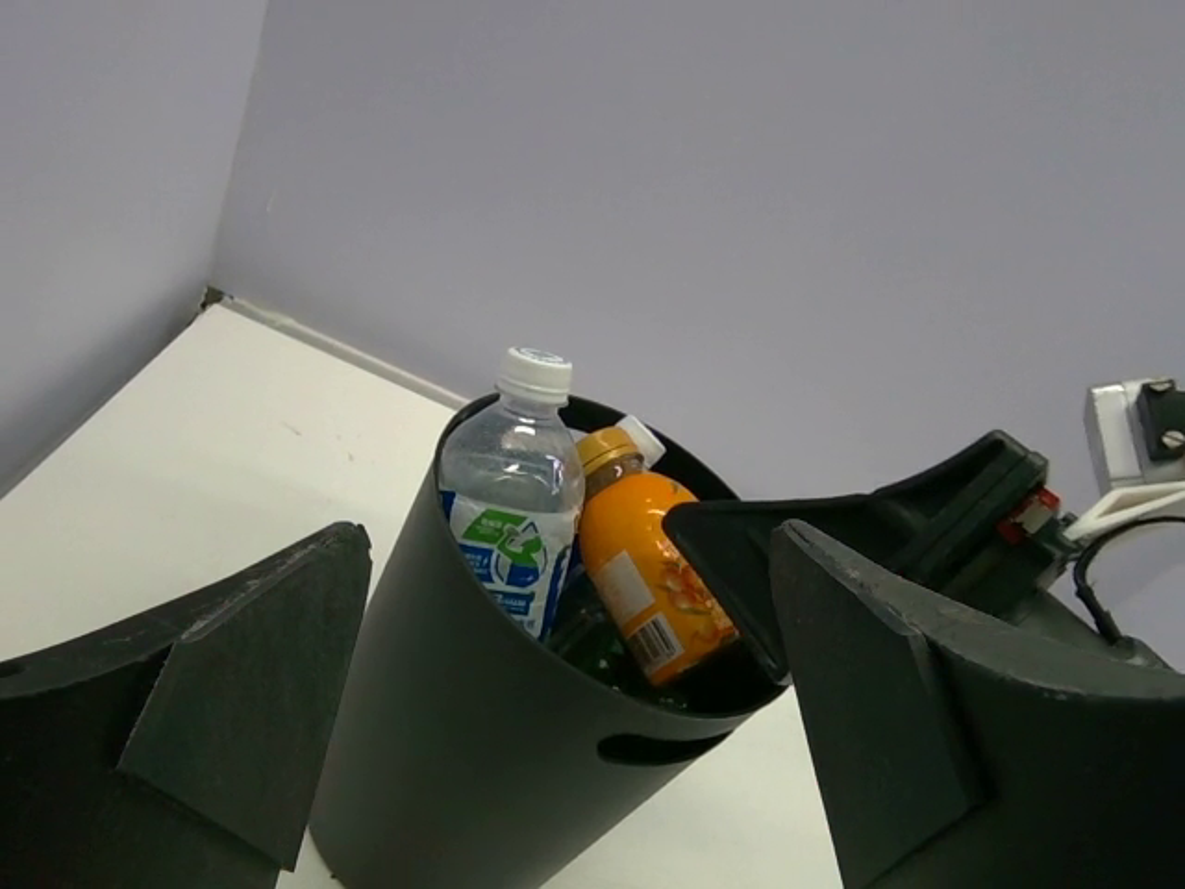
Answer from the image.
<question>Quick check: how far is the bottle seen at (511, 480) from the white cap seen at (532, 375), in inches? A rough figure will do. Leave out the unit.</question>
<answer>2</answer>
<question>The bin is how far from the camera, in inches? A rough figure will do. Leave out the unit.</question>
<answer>12</answer>
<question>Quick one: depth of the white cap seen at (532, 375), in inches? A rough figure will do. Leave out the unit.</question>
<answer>12</answer>
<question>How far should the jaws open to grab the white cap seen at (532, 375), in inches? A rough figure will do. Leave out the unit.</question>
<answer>1</answer>
